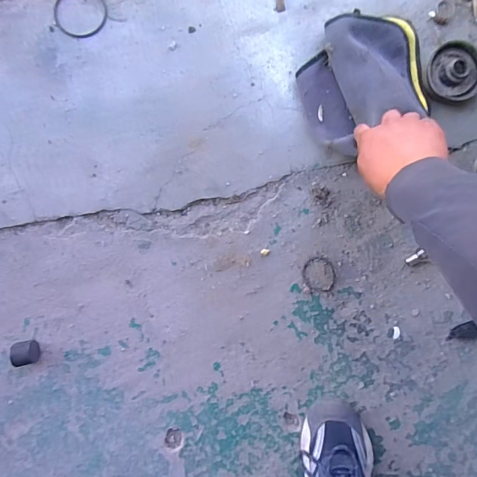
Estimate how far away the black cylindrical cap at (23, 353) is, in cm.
57.9
